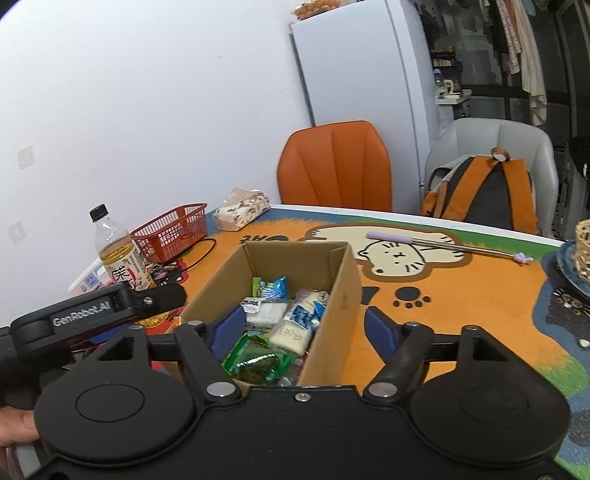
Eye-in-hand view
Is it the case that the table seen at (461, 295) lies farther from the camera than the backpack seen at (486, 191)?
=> No
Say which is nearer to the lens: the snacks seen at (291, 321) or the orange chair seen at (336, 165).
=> The snacks
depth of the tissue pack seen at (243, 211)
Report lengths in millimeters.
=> 704 mm
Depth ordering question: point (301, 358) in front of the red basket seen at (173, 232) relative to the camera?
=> Yes
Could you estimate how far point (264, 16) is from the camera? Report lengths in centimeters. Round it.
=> 91 cm
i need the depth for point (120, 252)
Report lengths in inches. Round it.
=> 14 in
